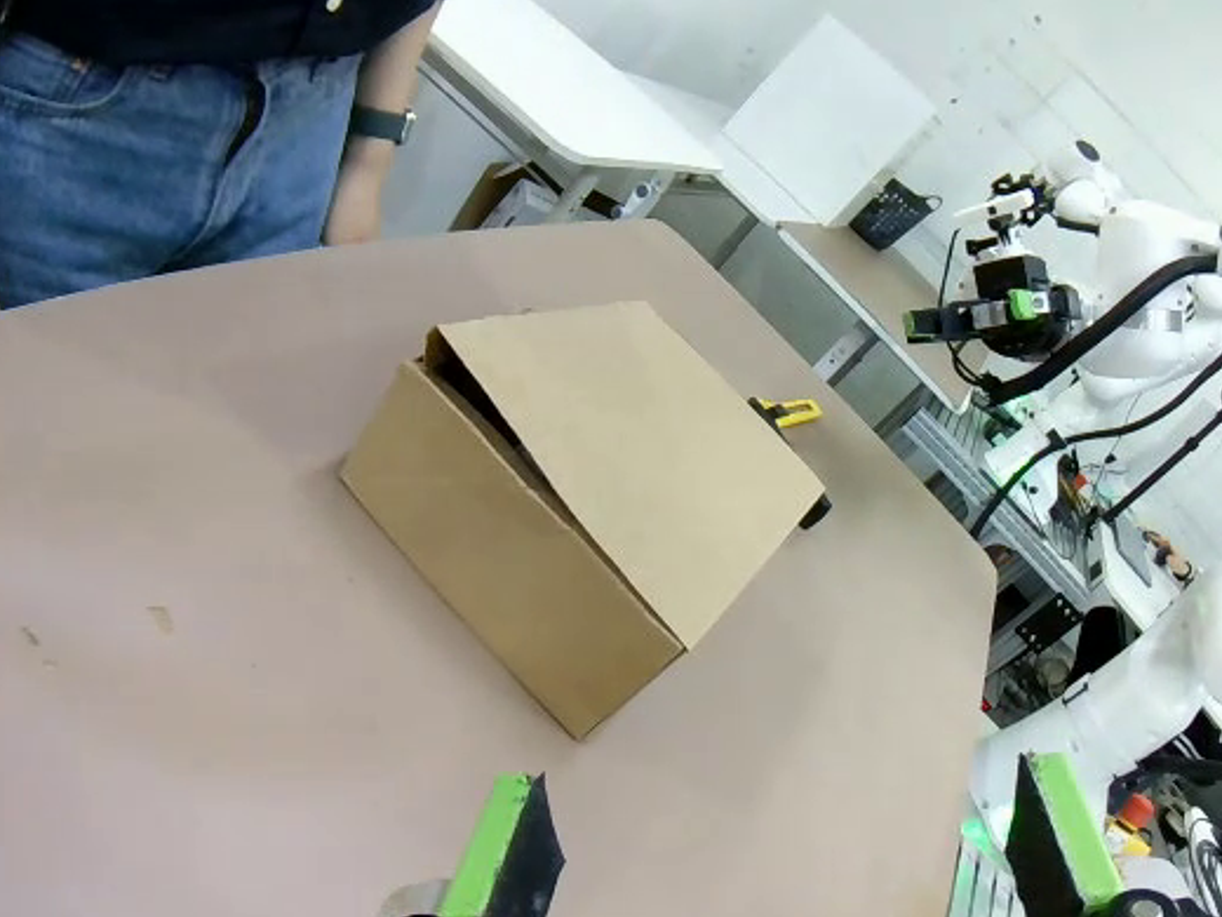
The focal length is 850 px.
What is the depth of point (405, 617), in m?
0.378
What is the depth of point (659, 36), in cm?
233.3
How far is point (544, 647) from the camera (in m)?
0.377
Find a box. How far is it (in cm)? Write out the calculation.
Position in the image: (574, 478)
Edges: (431, 332), (711, 624)
Size in pixels = √((711 - 431)² + (624 - 332)²) = 405 px
Actual size ≈ 19.2 cm
Depth = focal length · actual size / size in pixels = 850 · 19.2 / 405 = 40.3 cm
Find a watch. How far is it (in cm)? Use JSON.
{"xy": [367, 121], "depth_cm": 64.4}
